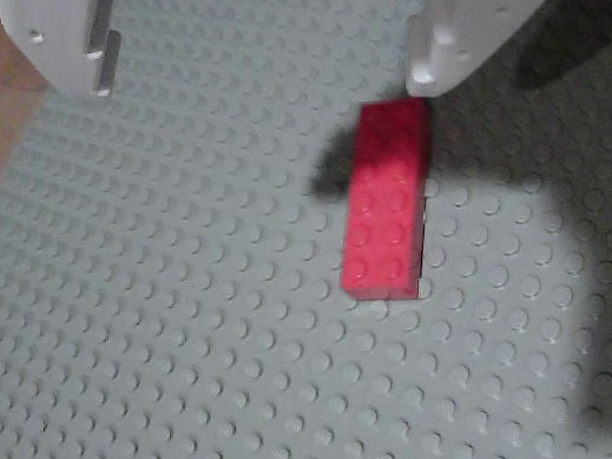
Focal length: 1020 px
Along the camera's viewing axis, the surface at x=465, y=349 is 352 mm out.
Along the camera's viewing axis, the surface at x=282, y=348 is 391 mm out.
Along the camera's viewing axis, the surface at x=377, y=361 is 367 mm out.
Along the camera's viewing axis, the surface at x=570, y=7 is 379 mm out.
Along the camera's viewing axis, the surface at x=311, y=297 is 392 mm out.
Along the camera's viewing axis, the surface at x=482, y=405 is 341 mm out.
